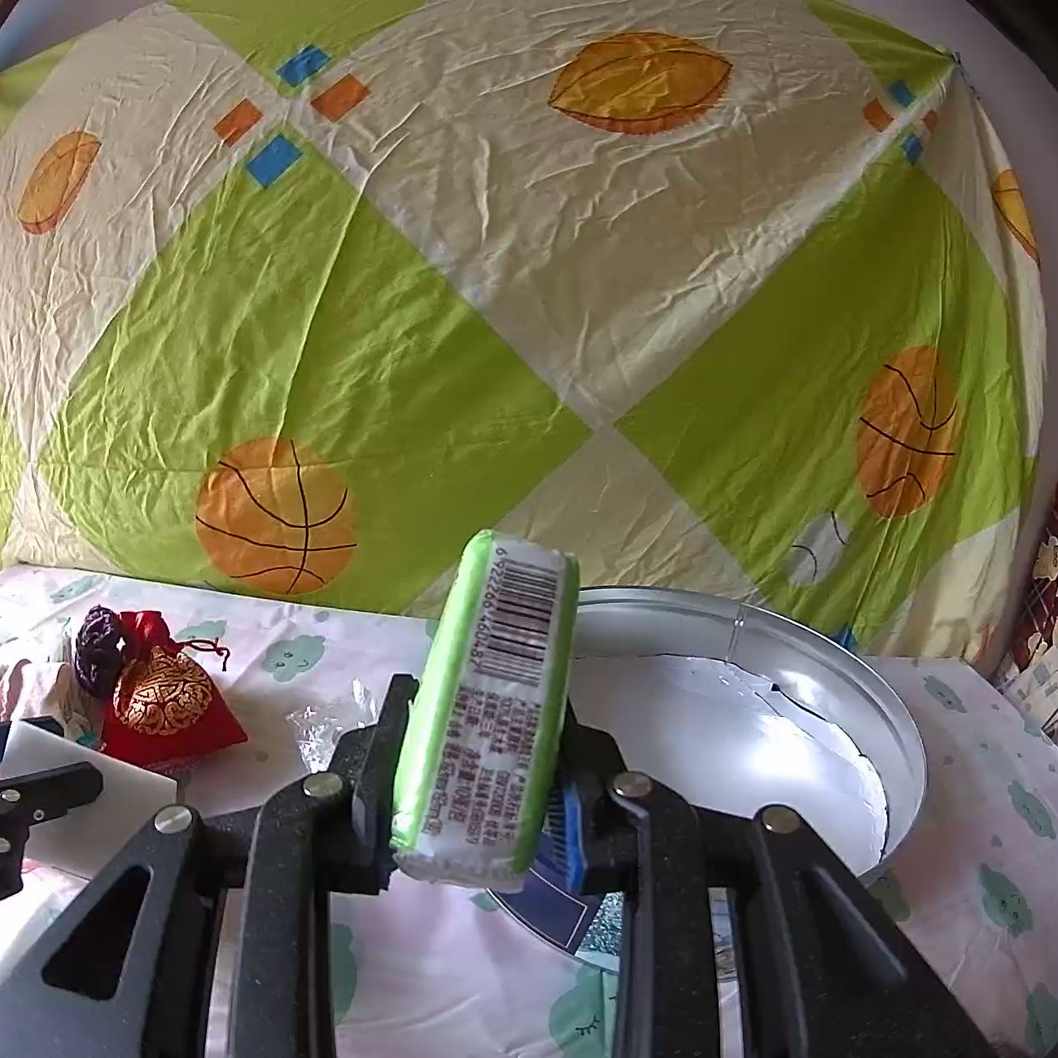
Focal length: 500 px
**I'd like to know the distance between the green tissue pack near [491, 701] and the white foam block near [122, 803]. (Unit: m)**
approximately 0.180 m

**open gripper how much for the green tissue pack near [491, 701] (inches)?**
approximately 1.1 in

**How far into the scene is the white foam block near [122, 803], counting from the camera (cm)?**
approximately 15.2 cm

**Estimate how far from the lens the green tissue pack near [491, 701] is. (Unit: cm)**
approximately 8.6 cm

